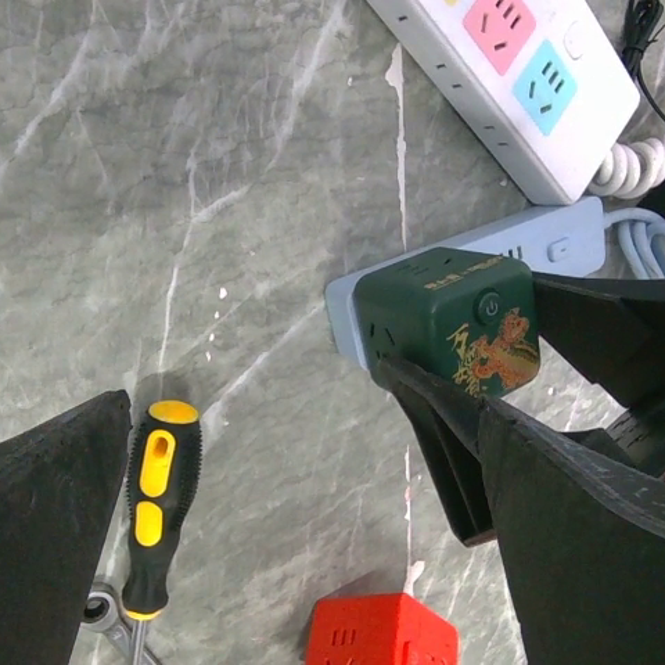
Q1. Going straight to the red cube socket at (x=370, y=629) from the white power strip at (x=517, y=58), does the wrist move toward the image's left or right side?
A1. left

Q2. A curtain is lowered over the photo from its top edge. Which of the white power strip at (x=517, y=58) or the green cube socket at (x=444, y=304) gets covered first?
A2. the white power strip

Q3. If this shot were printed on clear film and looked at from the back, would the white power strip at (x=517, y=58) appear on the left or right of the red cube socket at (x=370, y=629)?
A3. left

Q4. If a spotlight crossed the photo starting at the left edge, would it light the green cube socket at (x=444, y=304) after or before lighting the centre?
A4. after

